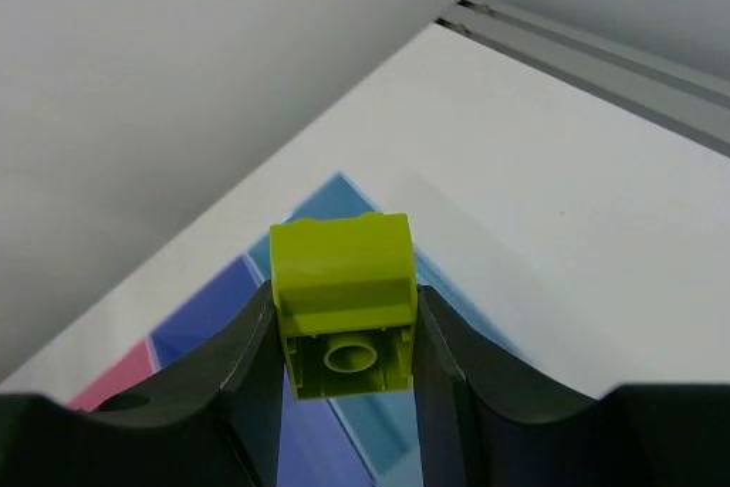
Q: Find the true width of the yellow-green brick.
A: Best guess: 1.2 in.
